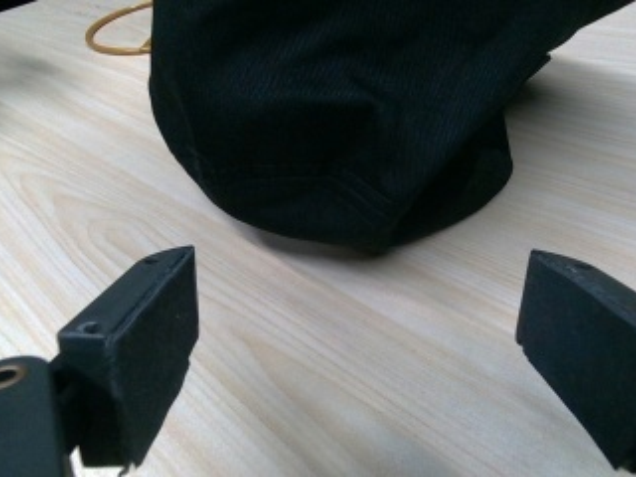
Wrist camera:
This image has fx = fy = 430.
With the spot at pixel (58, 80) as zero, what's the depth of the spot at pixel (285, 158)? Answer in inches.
-8.4 in.

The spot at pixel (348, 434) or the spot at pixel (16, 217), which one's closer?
The spot at pixel (348, 434).

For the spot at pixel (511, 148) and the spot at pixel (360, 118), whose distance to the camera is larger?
The spot at pixel (511, 148).

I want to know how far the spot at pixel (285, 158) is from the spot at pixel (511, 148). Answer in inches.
5.5 in.

